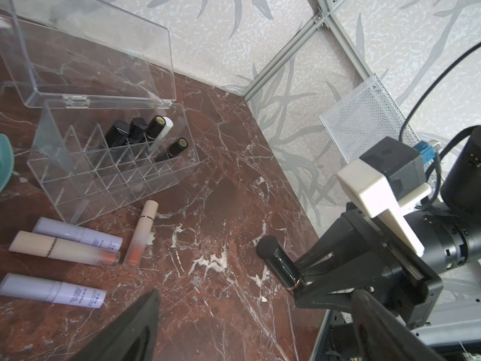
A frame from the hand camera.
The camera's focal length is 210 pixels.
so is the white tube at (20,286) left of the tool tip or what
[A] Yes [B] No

A

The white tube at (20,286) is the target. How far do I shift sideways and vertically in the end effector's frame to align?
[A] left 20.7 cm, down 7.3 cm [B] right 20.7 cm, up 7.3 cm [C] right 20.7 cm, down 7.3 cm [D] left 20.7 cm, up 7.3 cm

A

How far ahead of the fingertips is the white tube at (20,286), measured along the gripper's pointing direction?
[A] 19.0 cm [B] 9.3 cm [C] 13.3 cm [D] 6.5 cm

D

